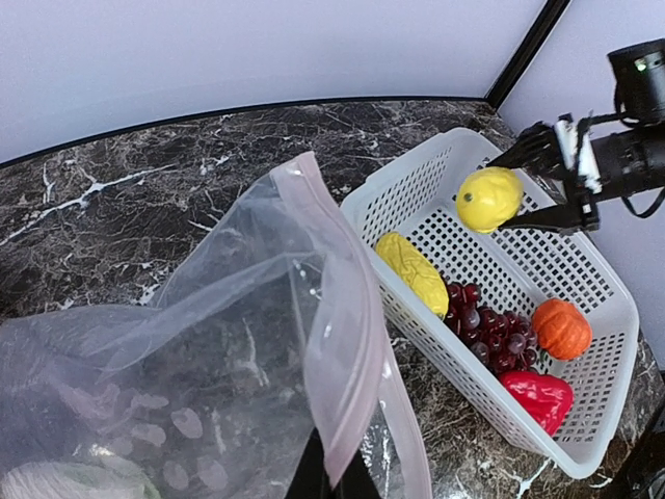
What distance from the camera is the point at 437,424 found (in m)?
0.317

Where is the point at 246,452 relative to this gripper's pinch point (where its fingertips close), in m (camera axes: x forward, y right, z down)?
(0.187, -0.071, 0.126)

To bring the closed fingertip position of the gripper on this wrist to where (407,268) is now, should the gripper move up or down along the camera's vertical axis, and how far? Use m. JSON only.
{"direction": "up", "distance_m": 0.038}

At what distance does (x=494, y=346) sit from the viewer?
31.2 centimetres

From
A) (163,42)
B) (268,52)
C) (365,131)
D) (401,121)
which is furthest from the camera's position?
(401,121)

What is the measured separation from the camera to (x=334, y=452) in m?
0.074

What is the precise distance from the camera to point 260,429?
29.1 centimetres

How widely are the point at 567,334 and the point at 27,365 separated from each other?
1.869 ft

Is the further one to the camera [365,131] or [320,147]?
[365,131]

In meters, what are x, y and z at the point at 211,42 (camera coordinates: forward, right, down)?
(0.391, -0.145, -0.269)

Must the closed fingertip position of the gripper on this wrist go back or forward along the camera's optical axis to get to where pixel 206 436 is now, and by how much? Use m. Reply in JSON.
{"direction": "forward", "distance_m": 0.192}

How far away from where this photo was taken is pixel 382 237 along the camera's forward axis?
1.224 feet

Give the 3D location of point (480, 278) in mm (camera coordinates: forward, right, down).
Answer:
(416, 196, 34)

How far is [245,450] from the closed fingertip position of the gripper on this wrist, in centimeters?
23.7

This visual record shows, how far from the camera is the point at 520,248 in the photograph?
42.0cm

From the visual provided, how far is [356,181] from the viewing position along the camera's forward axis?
455 millimetres

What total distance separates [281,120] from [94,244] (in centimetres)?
30.1

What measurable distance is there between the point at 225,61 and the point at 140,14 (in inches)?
5.49

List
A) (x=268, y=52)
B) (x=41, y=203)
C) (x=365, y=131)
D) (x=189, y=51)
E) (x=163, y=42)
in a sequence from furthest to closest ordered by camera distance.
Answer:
(x=365, y=131) > (x=268, y=52) > (x=189, y=51) > (x=163, y=42) > (x=41, y=203)

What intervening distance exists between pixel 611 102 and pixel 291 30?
59.8cm

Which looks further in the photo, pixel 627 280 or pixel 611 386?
pixel 627 280

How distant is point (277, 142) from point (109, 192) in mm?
225

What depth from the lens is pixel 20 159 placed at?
350 mm

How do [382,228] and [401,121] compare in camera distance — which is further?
[401,121]

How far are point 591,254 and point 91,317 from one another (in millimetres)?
563

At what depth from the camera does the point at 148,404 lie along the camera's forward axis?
0.285 m

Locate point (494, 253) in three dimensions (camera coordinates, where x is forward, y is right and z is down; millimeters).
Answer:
(443, 229, 3)
